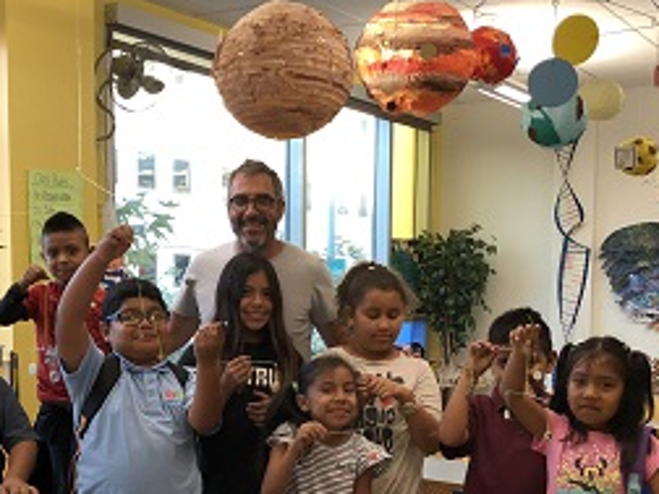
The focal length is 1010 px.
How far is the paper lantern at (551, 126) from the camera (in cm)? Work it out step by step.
Edge pixels: (522, 122), (588, 122)
Physical size ≈ 26.4 cm
Size in pixels = 588 - 522 = 66 px
Depth = focal length × physical size / size in pixels = 1010 × 26.4 / 66 = 404.0 cm
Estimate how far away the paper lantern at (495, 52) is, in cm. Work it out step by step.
Edge pixels: (492, 26), (492, 86)
Physical size ≈ 22.9 cm
Size in pixels = 86 - 26 = 60 px
Depth = focal length × physical size / size in pixels = 1010 × 22.9 / 60 = 385.5 cm
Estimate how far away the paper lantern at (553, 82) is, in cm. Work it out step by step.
Edge pixels: (527, 83), (579, 83)
Physical size ≈ 18.3 cm
Size in pixels = 579 - 527 = 52 px
Depth = focal length × physical size / size in pixels = 1010 × 18.3 / 52 = 355.4 cm
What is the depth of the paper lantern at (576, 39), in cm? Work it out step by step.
Edge pixels: (575, 13), (575, 66)
Physical size ≈ 19.5 cm
Size in pixels = 66 - 13 = 53 px
Depth = focal length × physical size / size in pixels = 1010 × 19.5 / 53 = 371.6 cm
